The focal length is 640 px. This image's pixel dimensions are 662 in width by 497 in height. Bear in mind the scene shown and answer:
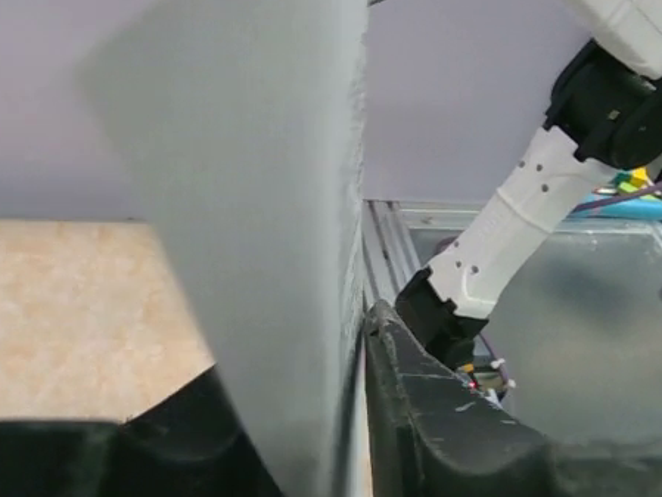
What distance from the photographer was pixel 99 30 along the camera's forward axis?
0.725 meters

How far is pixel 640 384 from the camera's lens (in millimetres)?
798

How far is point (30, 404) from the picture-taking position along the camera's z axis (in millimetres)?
641

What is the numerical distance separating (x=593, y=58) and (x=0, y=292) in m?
0.668

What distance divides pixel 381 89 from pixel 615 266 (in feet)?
1.464

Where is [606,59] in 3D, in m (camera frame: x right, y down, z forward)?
(0.220, -0.151, 0.502)

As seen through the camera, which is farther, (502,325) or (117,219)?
(117,219)

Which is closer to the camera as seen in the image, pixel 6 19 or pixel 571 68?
pixel 571 68

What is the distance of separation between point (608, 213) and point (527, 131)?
220 mm

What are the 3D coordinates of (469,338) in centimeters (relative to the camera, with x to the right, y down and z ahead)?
(13.9, 9.0, 64.4)

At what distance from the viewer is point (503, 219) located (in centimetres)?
58.8

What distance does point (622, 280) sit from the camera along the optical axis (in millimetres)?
934

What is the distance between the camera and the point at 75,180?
860 mm

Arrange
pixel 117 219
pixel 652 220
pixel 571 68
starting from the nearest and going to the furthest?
pixel 571 68 → pixel 117 219 → pixel 652 220

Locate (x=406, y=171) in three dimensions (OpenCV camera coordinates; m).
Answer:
(0.111, -0.114, 0.943)

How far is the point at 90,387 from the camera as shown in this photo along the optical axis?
0.668 m

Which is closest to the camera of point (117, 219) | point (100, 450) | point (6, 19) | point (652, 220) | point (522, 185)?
point (100, 450)

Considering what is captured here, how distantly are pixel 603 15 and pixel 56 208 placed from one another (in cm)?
73.7

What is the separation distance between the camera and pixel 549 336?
32.55 inches

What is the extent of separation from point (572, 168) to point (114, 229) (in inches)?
22.62

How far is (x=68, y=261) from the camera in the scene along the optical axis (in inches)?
30.85

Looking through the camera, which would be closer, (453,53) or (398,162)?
(453,53)

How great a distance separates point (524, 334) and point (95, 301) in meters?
0.534
